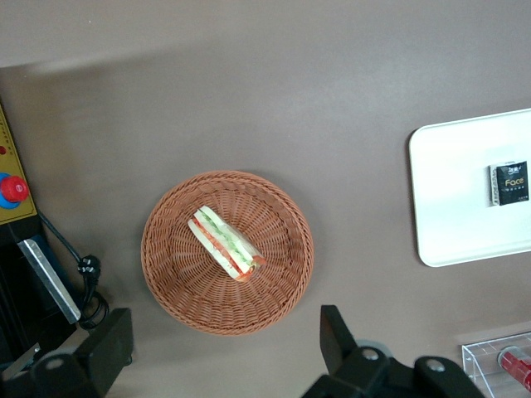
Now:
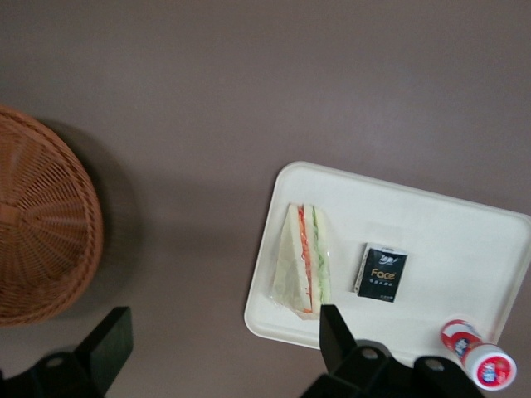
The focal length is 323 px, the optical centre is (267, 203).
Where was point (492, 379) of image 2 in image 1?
out of view
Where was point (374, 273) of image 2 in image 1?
[508, 183]
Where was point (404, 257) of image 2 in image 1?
[525, 163]
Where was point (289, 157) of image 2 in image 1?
[410, 127]
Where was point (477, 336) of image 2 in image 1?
out of view
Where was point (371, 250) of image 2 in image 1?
[498, 168]
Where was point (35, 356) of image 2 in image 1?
[276, 352]
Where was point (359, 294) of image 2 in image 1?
[501, 204]
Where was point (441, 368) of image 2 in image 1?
on the gripper
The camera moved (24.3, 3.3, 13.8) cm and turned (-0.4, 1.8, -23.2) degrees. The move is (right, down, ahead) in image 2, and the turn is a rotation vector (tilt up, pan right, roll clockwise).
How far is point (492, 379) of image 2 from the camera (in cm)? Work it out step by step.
In image 1: out of view, so can't triangulate
Depth by eye ~ 40.6 cm
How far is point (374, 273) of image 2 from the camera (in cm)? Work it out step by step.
In image 1: (508, 183)
Lens distortion: small
Without the rotation = (508, 183) rotated by (0.4, -1.8, 23.2) degrees = (482, 274)
Disparity in x = 482 - 374 = 108 px
Pixels from centre = 482 - 267 = 215 px
Depth = (focal length * move right - pixels from centre * move ahead) / disparity = (323 * 24.3 - 215 * 13.8) / 108 = (7848.9 - 2967) / 108 = 4881.9 / 108 = 45.2 cm
